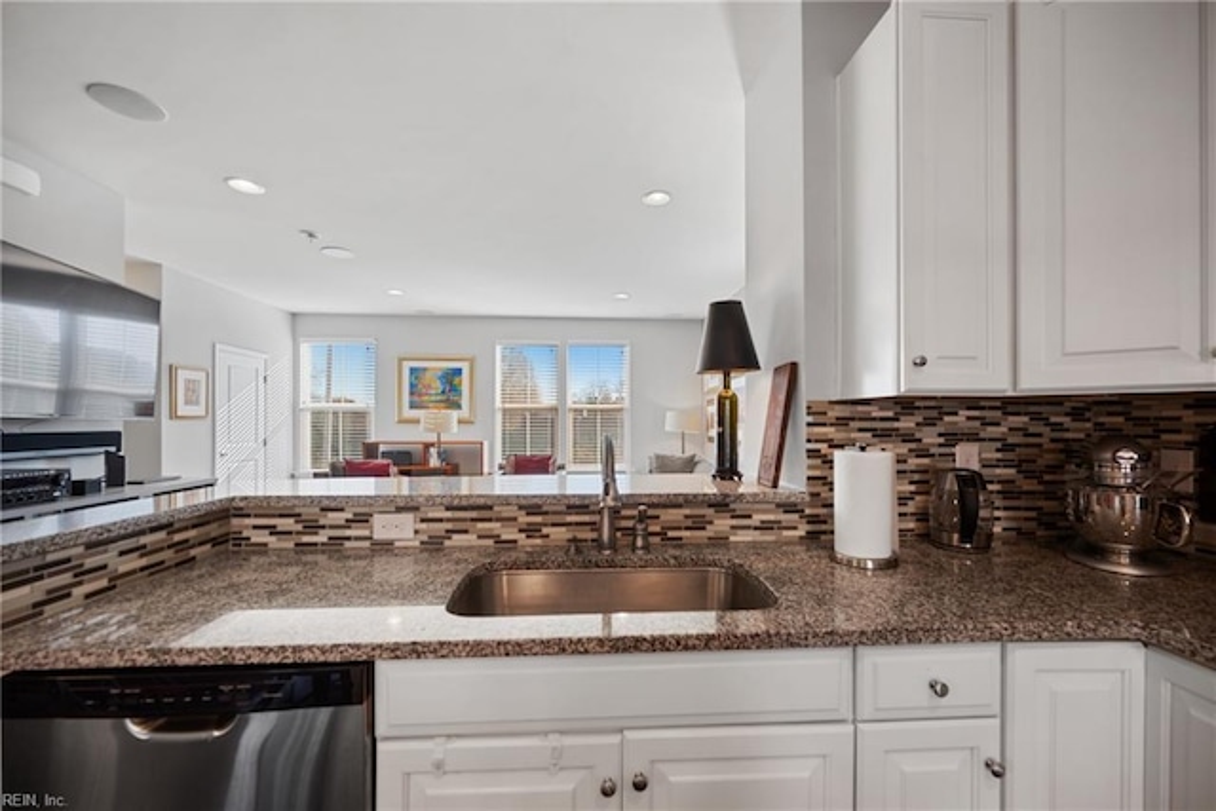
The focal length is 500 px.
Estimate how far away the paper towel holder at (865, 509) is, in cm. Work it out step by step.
Opposite edges: (865, 448), (865, 569)
Physical size ≈ 30.8 cm
Size in pixels = 569 - 448 = 121 px
Distance = focal length * physical size / size in pixels = 500 * 30.8 / 121 = 127.3 cm
